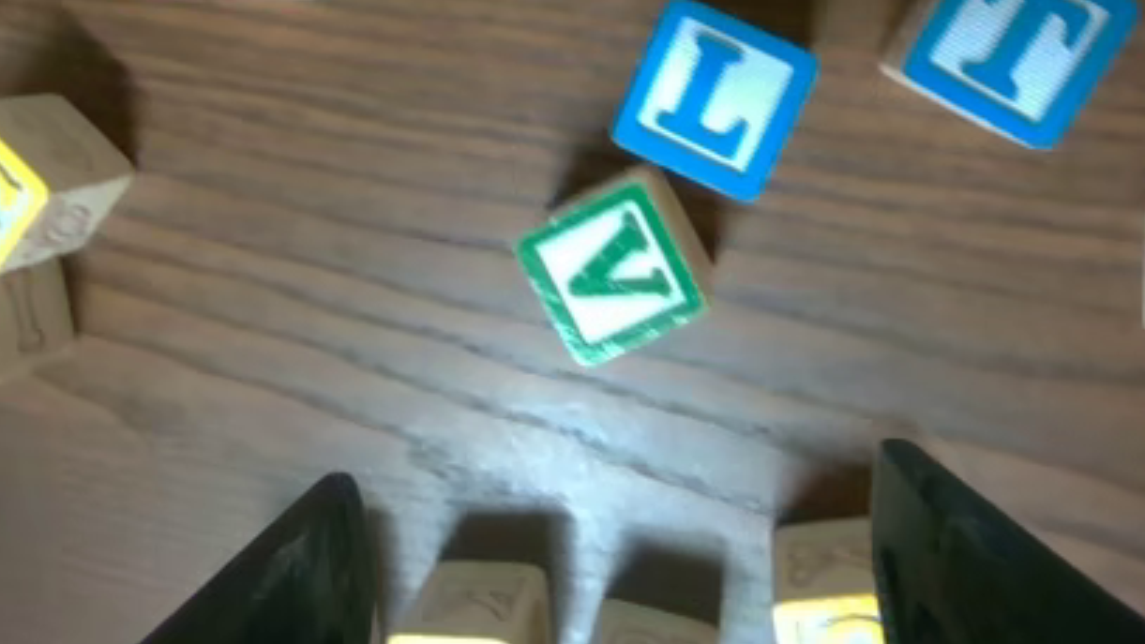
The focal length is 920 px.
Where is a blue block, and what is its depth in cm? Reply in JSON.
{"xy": [724, 80], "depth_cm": 16.9}
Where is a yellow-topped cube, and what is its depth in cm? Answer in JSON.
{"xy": [18, 178], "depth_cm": 19.9}
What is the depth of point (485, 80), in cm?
20.8
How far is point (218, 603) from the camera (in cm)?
6.8
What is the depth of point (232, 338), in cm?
23.1
